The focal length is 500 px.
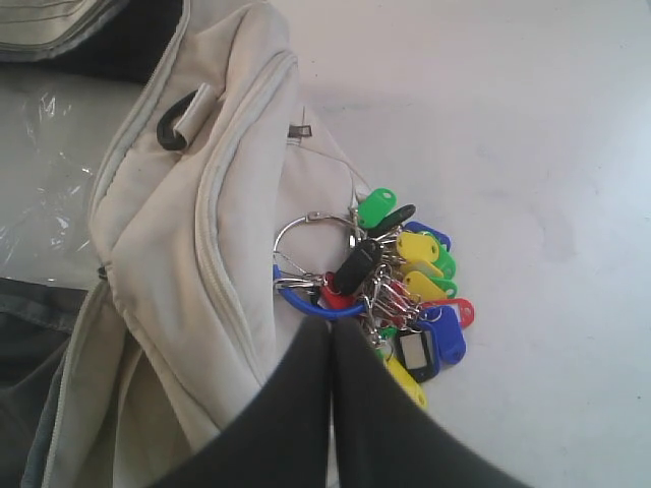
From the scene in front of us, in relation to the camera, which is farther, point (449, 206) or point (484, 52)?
point (484, 52)

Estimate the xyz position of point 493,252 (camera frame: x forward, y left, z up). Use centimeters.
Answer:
(42.8, -14.5, -2.6)

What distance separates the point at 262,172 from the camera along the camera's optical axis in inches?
10.70

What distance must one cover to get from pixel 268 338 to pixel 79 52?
30.5 centimetres

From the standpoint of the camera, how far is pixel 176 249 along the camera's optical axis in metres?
0.246

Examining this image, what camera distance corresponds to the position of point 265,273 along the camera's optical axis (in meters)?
0.270

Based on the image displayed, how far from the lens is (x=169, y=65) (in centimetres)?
31.9

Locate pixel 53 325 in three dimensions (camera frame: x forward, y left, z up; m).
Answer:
(0.309, 0.165, -0.063)

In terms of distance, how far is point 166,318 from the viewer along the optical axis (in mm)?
240

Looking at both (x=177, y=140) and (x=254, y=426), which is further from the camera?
(x=177, y=140)

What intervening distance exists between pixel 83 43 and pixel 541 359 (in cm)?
42.9

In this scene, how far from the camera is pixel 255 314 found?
26.5 centimetres

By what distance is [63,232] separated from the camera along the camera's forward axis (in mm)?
397

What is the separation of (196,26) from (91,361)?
8.46 inches

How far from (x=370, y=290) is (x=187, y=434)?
0.527 feet

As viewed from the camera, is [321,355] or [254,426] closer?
[254,426]

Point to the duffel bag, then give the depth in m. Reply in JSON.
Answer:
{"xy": [173, 264], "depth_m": 0.245}

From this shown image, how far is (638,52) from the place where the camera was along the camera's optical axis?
56.1cm
